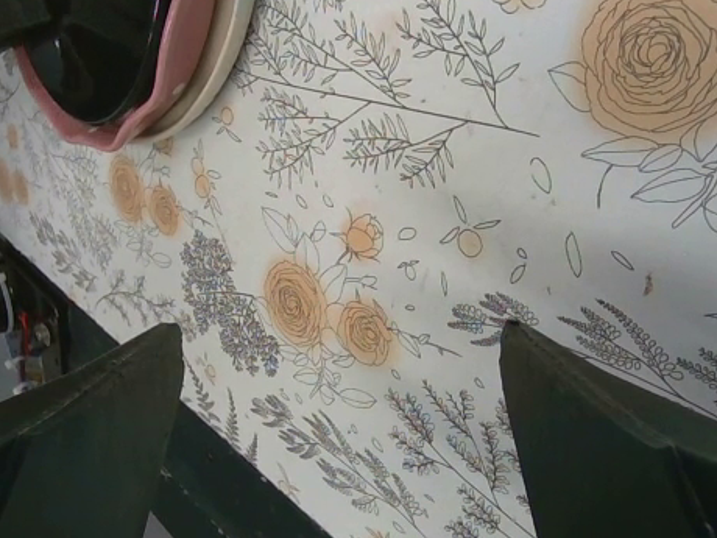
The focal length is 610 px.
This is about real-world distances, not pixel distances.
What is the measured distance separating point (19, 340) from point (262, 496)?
13.80 inches

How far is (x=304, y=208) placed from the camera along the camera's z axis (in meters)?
0.250

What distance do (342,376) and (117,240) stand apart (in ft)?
0.633

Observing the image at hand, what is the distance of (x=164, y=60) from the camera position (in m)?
0.233

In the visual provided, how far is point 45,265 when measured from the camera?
47.0cm

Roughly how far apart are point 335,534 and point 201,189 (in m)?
0.177

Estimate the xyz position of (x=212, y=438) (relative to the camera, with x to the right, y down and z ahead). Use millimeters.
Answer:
(-84, 97, 351)

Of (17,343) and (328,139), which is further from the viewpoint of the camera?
(17,343)

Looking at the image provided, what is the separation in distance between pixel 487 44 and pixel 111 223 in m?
0.275

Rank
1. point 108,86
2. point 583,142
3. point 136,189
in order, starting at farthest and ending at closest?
1. point 136,189
2. point 108,86
3. point 583,142

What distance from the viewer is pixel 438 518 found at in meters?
0.240

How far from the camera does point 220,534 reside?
14.66 inches

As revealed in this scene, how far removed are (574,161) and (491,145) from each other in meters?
0.026

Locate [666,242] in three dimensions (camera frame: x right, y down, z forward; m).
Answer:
(0.079, -0.007, 0.158)

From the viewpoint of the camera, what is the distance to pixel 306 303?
0.866 feet

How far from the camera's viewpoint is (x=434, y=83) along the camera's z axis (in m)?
0.194

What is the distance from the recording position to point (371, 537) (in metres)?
0.272

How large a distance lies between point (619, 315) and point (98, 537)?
0.457 ft

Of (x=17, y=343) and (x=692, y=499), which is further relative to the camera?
(x=17, y=343)

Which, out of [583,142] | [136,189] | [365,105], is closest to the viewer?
[583,142]

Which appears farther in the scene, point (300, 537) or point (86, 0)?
point (300, 537)

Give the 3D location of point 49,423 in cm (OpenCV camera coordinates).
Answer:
(-4.3, 2.2, 8.4)

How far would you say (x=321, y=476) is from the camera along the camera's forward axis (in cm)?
28.6
